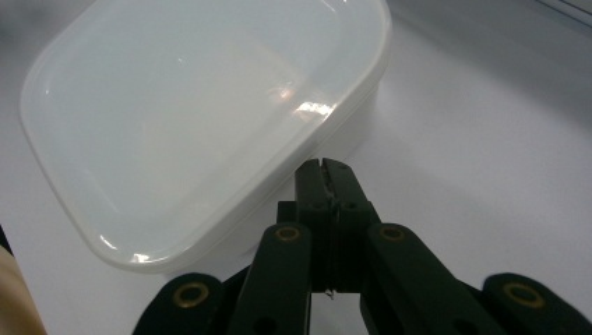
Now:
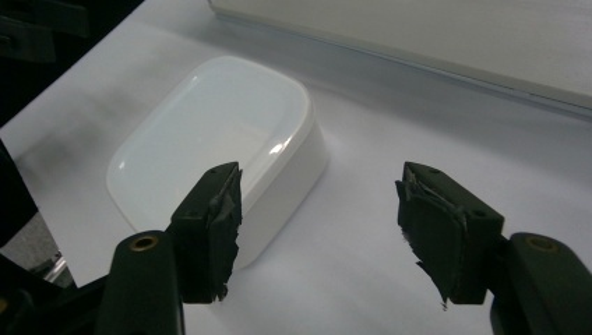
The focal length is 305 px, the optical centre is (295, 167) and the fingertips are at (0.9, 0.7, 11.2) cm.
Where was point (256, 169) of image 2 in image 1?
[282, 139]
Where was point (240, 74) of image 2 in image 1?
out of view
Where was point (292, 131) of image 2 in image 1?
[348, 85]
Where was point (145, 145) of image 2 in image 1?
[87, 58]
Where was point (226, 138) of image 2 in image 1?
[225, 66]
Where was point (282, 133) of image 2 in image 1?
[330, 82]
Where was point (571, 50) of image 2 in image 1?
out of view
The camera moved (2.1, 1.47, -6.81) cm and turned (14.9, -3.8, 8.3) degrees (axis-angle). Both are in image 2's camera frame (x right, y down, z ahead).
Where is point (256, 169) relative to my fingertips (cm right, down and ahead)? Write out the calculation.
In image 1: (282, 139)
Lens distortion: small
Without the rotation = (282, 139) rotated by (-14.9, 3.8, -8.3) degrees = (304, 219)
Disparity in y = 219 - 169 = 50 px
Pixels from centre = 219 - 167 = 52 px
Depth = (focal length * move down - pixels from centre * move ahead) / disparity = (305 * 1.47 - 52 * (-6.81)) / 50 = (448.35 - (-354.12)) / 50 = 802.47 / 50 = 16.0 cm
Right of the camera = (x - centre x) * depth / focal length = (256 - 295) * 16.0 / 305 = -2.0 cm
Down from the camera = (y - centre y) * depth / focal length = (169 - 167) * 16.0 / 305 = 0.1 cm
Offset = (right, down, depth) - fingertips = (-2.0, 0.1, 16.0) - (0.9, 0.7, 11.2) = (-2.9, -0.6, 4.8) cm
Would closing now pinch that exact spot? no
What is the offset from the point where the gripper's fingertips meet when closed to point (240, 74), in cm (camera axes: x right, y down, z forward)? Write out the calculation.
In image 1: out of view, so can't triangulate
Depth ~ 20.1 cm
Right of the camera = (x - centre x) * depth / focal length = (240 - 295) * 20.1 / 305 = -3.6 cm
Down from the camera = (y - centre y) * depth / focal length = (74 - 167) * 20.1 / 305 = -6.1 cm
Offset = (right, down, depth) - fingertips = (-3.6, -6.1, 20.1) - (0.9, 0.7, 11.2) = (-4.5, -6.8, 8.9) cm
Would closing now pinch that exact spot? no
